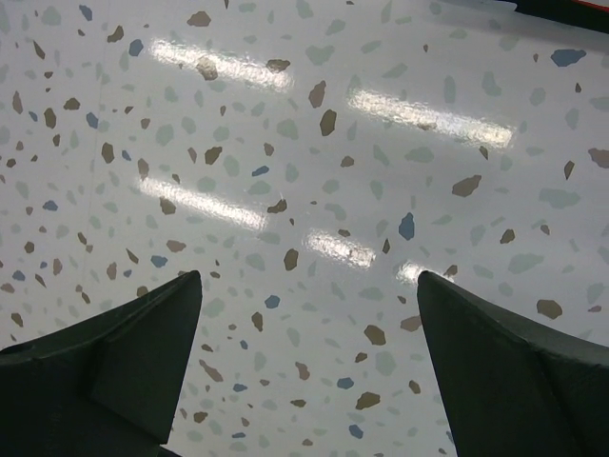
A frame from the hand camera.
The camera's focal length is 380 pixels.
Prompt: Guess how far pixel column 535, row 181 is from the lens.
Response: around 10.5 inches

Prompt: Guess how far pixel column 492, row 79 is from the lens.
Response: around 10.2 inches

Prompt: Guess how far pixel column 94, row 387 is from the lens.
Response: around 3.0 inches

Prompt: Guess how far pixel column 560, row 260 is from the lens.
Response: around 10.8 inches

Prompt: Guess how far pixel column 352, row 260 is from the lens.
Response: around 12.4 inches

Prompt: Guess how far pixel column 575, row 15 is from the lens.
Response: around 9.1 inches

